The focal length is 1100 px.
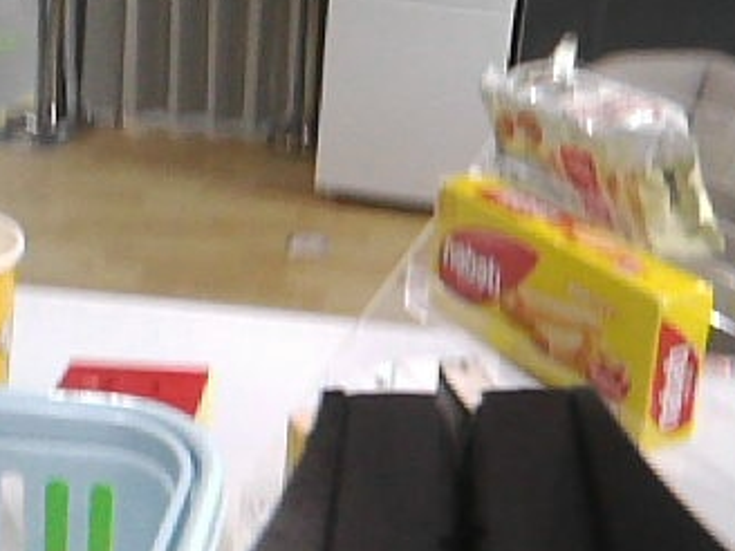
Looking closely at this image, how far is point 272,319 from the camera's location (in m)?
1.001

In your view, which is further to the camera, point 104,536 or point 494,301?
point 494,301

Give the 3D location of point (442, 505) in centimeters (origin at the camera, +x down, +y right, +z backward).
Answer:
(1.9, 0.6, -9.6)

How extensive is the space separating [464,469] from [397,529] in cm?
1.4

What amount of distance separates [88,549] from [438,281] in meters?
0.272

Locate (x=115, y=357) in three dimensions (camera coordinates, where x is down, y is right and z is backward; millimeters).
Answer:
(65, -203, -919)

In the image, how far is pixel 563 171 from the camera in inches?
24.66

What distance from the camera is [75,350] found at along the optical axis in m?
0.925

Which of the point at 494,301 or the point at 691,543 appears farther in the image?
the point at 494,301

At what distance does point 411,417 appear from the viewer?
10.8 centimetres

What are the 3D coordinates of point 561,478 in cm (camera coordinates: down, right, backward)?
(1.8, 1.8, -10.1)

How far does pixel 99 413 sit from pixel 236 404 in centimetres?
37.7

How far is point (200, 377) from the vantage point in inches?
28.09

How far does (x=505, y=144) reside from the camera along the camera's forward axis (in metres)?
0.670

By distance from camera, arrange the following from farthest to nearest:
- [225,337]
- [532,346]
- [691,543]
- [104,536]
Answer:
[225,337] > [532,346] > [104,536] > [691,543]

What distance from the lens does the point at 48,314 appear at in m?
0.975

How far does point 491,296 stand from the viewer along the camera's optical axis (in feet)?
2.102

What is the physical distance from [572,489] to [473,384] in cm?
51.1

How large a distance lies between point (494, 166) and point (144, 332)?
39.5cm

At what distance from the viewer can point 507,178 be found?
0.677 meters

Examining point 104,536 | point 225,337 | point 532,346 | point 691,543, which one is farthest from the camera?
point 225,337

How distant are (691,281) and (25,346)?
0.579m
